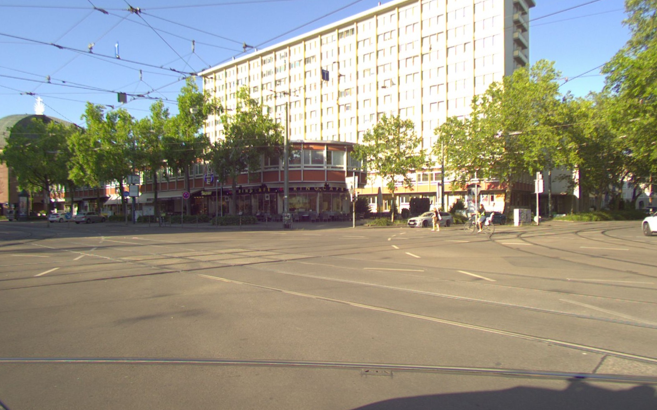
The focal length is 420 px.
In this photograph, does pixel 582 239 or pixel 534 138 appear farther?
pixel 534 138

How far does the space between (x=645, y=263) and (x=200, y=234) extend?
984 centimetres

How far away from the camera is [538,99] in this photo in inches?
1715

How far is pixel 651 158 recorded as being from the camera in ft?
246

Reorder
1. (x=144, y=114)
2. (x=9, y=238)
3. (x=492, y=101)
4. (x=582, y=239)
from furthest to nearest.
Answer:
(x=144, y=114)
(x=492, y=101)
(x=582, y=239)
(x=9, y=238)

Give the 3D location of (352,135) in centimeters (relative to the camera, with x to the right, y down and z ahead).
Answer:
(224, -626, 3847)

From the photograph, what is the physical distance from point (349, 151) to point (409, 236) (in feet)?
108

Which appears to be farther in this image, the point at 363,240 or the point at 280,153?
the point at 280,153

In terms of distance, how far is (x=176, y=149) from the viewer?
45.4m

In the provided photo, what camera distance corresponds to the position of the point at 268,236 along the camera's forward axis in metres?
10.7

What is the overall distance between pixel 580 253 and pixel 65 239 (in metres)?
11.0

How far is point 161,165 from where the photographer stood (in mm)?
57941

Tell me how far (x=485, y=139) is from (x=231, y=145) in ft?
98.4

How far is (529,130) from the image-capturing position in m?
45.0

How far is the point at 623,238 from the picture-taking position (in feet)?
35.5

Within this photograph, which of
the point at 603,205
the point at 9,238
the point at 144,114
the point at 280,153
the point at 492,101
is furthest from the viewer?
the point at 603,205

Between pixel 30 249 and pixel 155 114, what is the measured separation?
153 feet

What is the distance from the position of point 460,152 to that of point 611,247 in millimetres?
39545

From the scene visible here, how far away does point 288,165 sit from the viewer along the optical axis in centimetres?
3456

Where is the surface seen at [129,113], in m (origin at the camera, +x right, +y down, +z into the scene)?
(-22.90, -10.24, 47.79)

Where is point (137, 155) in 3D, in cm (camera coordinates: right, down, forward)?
(-2639, -662, 5734)

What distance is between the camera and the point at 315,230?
509 inches

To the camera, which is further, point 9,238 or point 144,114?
point 144,114
